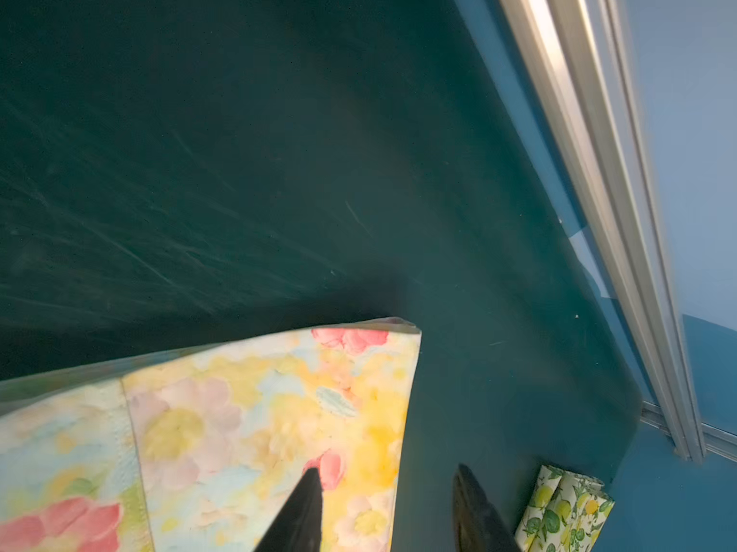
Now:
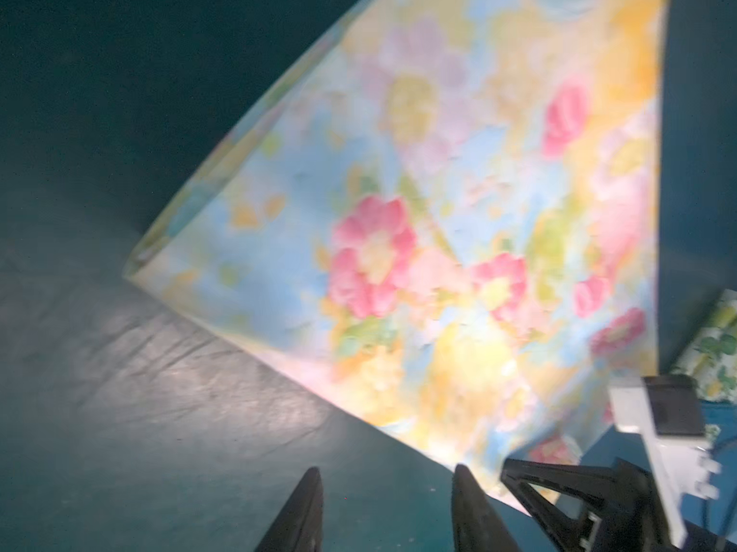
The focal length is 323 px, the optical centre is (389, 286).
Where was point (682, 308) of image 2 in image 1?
[498, 509]
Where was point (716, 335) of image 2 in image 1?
[539, 514]
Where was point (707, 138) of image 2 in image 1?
[455, 403]
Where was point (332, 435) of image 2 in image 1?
out of view
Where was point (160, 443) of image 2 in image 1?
out of view
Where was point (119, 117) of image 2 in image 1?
out of view
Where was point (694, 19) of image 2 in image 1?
hidden
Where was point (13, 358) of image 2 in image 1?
out of view
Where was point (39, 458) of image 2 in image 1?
out of view
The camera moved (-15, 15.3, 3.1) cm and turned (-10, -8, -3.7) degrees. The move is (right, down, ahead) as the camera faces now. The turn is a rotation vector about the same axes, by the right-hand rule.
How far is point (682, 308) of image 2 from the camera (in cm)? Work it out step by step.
Same point in image 1: (498, 509)
Lens distortion: small, but non-square pixels can throw off triangulation
Estimated depth ≈ 33.8 cm
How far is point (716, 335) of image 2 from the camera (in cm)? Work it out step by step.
Same point in image 1: (539, 514)
Lens distortion: small, but non-square pixels can throw off triangulation
Estimated depth ≈ 36.4 cm
